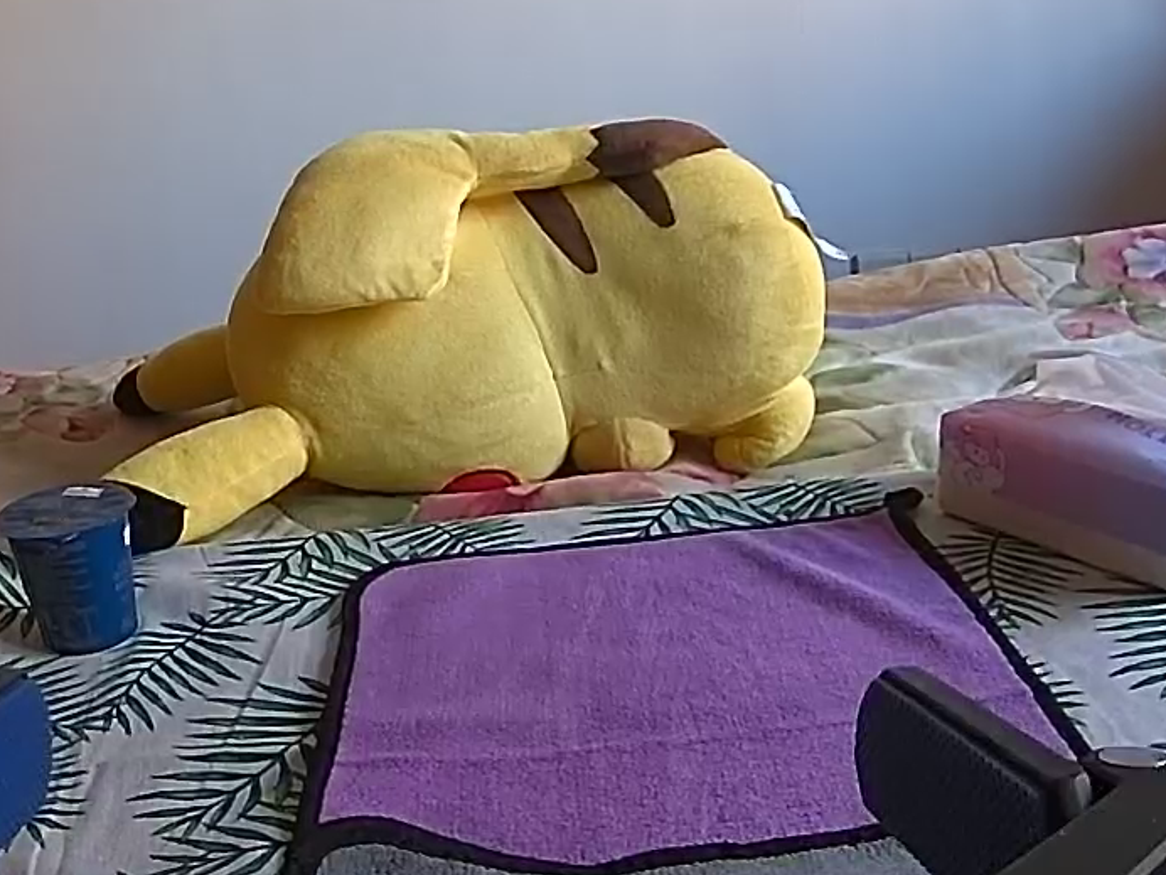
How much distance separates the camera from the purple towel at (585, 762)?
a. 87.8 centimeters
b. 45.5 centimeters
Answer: b. 45.5 centimeters
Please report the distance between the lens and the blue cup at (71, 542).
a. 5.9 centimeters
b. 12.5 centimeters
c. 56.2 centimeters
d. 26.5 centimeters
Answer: c. 56.2 centimeters
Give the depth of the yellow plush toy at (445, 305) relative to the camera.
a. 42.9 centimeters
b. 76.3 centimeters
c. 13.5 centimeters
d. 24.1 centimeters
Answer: b. 76.3 centimeters
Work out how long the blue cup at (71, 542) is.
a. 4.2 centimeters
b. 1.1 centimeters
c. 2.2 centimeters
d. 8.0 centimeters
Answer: d. 8.0 centimeters
